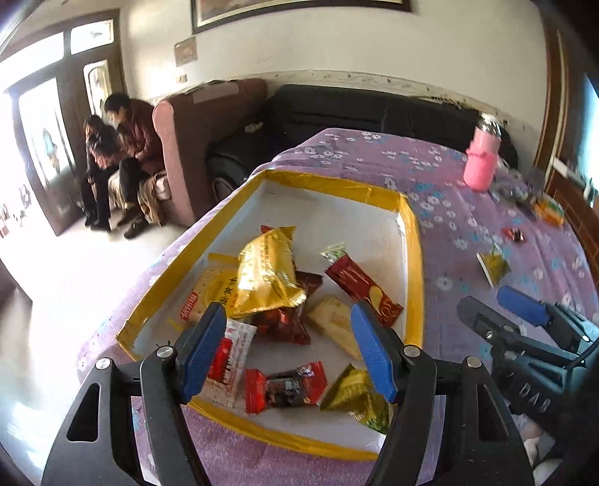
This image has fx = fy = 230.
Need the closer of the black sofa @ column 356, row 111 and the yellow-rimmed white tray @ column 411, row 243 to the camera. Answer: The yellow-rimmed white tray.
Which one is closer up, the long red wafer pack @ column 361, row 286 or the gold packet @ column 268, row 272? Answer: The gold packet.
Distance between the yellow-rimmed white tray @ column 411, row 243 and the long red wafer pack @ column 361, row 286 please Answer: 3.4 inches.
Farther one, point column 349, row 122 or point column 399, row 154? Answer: Point column 349, row 122.
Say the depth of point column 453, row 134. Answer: 43.4 inches.
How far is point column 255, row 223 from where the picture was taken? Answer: 12.3 inches.
